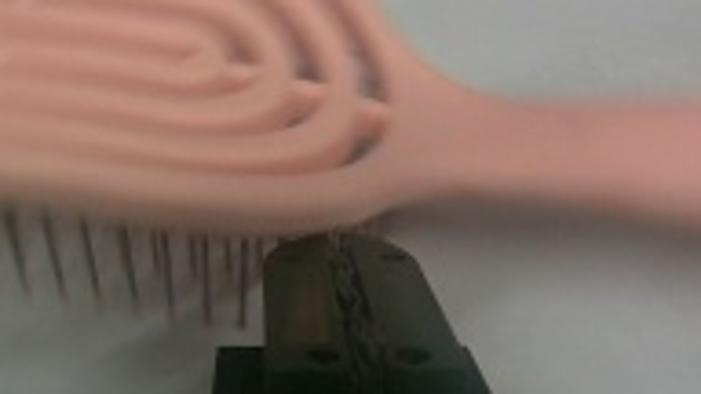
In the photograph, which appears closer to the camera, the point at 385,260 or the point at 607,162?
the point at 385,260

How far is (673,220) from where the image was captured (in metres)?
0.144

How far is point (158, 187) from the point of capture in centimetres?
11.5

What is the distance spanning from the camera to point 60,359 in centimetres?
12.4

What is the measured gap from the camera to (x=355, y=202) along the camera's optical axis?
0.122 meters

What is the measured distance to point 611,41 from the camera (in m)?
0.161

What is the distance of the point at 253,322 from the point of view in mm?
117

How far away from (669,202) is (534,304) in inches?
1.19

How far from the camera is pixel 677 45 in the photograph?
0.162 metres

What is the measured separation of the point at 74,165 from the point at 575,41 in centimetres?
9.8

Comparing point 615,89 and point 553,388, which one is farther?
point 615,89

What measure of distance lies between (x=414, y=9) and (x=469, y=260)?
0.056m

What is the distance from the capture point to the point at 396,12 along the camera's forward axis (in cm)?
16.1

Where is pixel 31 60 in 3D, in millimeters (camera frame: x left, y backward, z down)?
(53, -130, -23)

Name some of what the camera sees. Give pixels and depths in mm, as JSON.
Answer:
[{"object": "pink brush", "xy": [34, 60], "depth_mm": 130}]

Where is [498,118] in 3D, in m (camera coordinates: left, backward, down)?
(-0.023, -0.133, -0.012)
